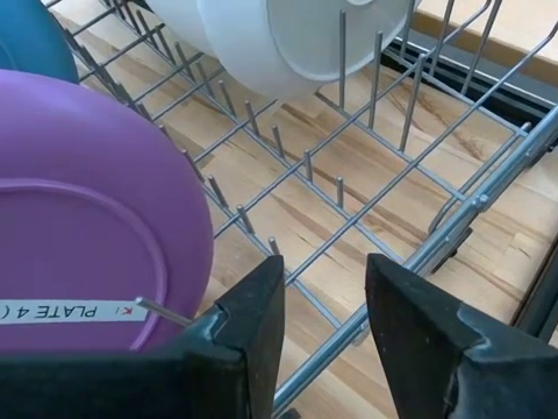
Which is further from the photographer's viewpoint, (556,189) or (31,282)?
(556,189)

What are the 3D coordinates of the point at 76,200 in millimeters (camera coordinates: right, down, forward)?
(-81, -4, 155)

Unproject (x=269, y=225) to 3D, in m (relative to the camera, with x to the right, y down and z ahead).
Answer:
(-0.008, 0.013, 0.327)

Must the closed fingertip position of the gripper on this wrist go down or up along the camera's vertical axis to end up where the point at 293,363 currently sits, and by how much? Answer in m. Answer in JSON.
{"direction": "down", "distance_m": 0.094}

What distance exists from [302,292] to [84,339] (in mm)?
155

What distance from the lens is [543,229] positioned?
0.968ft

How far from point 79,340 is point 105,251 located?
0.05 meters

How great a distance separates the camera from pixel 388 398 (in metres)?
0.26

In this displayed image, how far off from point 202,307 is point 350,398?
0.13 meters

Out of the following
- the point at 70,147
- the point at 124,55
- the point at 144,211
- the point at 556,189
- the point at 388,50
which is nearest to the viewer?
the point at 70,147

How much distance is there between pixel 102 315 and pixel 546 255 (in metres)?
0.31

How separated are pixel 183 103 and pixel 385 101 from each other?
0.21 m

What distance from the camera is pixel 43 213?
15.0 cm

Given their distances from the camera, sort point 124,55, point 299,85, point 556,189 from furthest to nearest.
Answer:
point 124,55
point 556,189
point 299,85

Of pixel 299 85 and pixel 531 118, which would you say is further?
pixel 531 118

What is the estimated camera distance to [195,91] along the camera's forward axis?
15.99 inches

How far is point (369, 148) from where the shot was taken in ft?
1.14

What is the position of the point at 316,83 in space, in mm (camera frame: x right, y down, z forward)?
(27, -89, 266)

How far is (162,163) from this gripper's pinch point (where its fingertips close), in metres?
0.10

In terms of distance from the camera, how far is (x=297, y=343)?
28.1cm

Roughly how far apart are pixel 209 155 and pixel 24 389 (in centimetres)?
34.2

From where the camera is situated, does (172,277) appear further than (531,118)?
No

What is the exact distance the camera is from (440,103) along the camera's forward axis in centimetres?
36.1

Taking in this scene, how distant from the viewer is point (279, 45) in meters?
0.22

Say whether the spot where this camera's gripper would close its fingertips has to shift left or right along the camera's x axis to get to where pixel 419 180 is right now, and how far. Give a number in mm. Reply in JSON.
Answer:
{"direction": "right", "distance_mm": 108}

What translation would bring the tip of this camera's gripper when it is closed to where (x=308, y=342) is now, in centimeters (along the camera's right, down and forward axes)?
(0.7, 8.0, 17.2)

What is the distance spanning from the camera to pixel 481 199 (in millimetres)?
150
